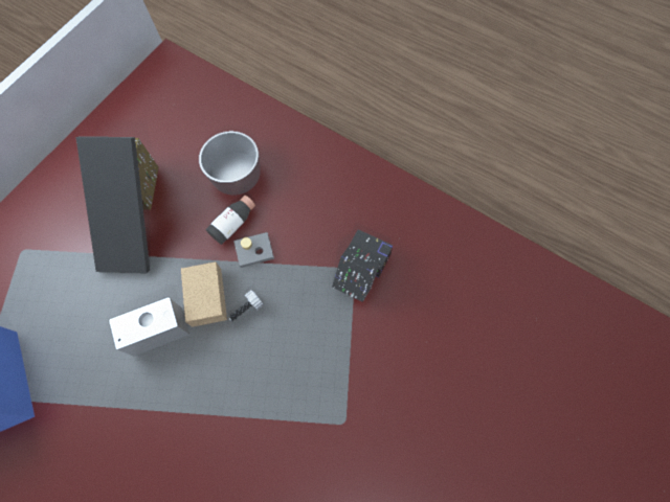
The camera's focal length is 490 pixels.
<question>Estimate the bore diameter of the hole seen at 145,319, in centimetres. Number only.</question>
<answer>2.8</answer>
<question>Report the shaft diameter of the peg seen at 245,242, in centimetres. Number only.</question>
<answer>2.0</answer>
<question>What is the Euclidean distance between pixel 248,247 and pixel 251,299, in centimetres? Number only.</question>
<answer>11.3</answer>
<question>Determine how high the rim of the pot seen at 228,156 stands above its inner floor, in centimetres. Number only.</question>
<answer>6.4</answer>
